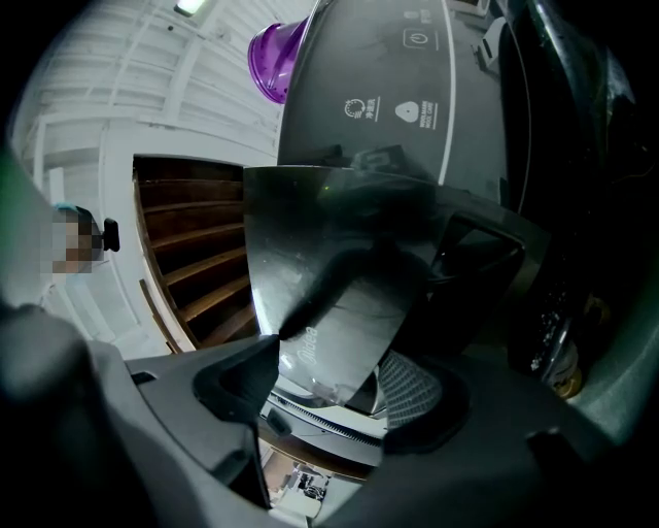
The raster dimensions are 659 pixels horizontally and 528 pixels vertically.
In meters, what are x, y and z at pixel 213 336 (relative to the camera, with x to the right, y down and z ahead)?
(-0.851, 0.557, 0.921)

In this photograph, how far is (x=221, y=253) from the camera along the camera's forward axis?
1231mm

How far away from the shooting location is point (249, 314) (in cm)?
120.1

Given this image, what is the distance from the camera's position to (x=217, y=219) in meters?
1.23

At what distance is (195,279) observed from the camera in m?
0.92

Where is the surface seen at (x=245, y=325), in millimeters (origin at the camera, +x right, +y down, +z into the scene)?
(-676, 519, 1113)

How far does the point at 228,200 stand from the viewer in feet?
4.56

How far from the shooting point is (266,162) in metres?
1.62

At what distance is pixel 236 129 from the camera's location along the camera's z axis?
1.12m

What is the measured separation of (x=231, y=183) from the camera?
1.35 m

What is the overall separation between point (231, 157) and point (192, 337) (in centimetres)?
158.1

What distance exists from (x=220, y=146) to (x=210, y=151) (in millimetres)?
115

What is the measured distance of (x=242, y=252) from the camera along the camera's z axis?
1325mm

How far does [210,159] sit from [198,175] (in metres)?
0.21

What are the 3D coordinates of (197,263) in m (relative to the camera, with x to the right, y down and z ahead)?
(-1.047, 0.020, 1.013)
